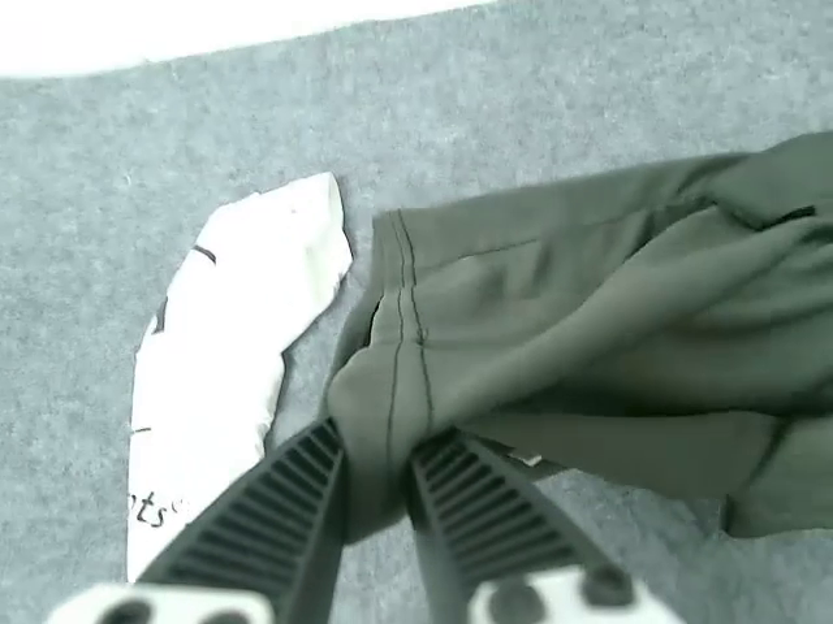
how long is the thing, the white shirt at (236, 350)
A: 44cm B: 24cm
B: 24cm

